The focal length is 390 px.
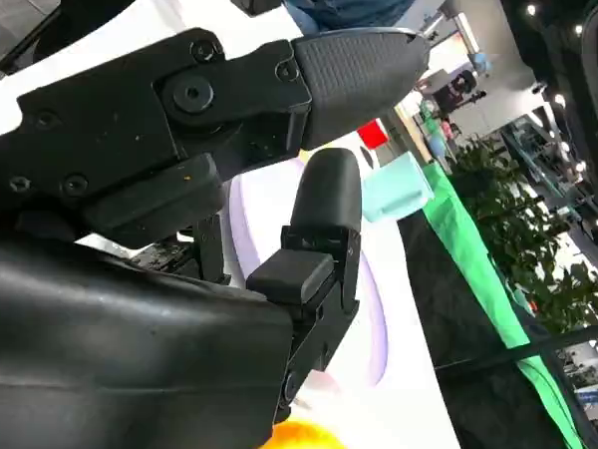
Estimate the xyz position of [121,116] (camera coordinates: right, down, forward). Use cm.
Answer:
(-2.9, -1.8, 6.3)

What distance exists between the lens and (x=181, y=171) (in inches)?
2.58

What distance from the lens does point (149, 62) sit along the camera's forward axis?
66mm

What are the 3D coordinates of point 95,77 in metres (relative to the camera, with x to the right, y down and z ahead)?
(-0.033, -0.024, 0.064)

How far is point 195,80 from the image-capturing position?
0.07m

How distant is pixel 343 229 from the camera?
0.12 metres

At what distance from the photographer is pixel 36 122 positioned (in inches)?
2.40

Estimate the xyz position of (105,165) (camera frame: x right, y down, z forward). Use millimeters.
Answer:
(-31, -9, 62)

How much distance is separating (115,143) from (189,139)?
1.2cm

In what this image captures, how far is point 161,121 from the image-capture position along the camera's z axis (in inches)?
2.53

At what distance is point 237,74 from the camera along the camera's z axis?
0.07 m

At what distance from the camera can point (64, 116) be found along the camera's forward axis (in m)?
0.06

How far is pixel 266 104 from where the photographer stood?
69 mm
